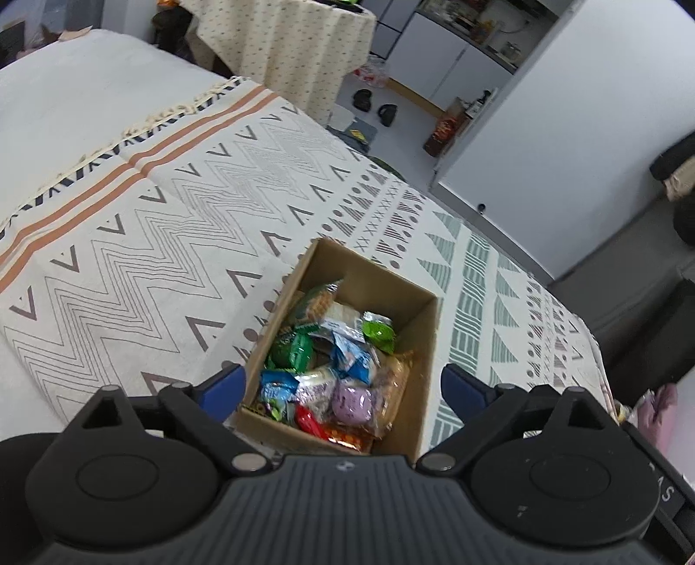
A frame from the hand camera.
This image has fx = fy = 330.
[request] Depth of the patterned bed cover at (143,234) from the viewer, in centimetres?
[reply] 34.8
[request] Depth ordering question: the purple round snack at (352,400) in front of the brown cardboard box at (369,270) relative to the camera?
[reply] Yes
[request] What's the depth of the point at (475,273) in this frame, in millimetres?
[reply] 591
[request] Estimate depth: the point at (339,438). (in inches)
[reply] 10.7
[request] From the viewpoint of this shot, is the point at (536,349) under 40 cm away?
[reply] No
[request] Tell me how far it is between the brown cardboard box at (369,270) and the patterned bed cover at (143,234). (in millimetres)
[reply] 285
